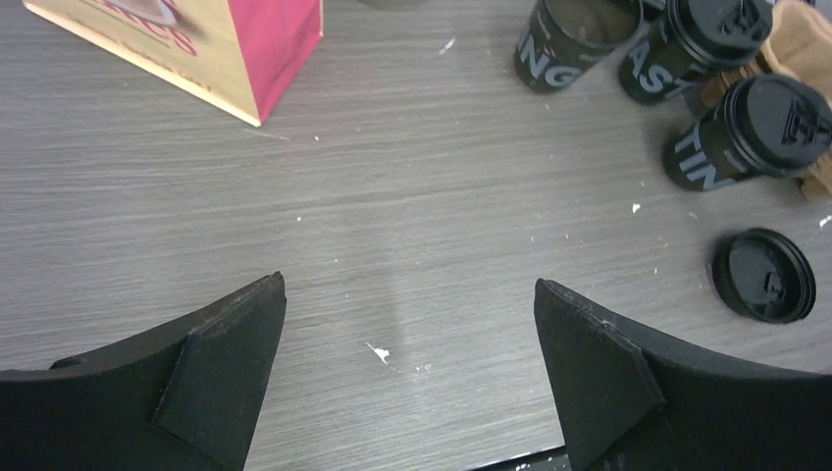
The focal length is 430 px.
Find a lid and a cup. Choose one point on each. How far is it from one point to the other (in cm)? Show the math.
Lid: at (763, 279), depth ≈ 40.5 cm
Cup: at (763, 134), depth ≈ 32.7 cm
Difference in the image plane ≈ 13.6 cm
Depth difference = 40.5 - 32.7 = 7.8 cm
Distance = √(difference in the image plane² + depth difference²) = √(13.6² + 7.8²) = 15.7 cm
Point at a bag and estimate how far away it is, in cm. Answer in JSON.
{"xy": [227, 48], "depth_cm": 26.9}
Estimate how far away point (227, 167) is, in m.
0.347
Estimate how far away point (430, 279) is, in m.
0.358
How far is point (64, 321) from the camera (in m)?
0.302
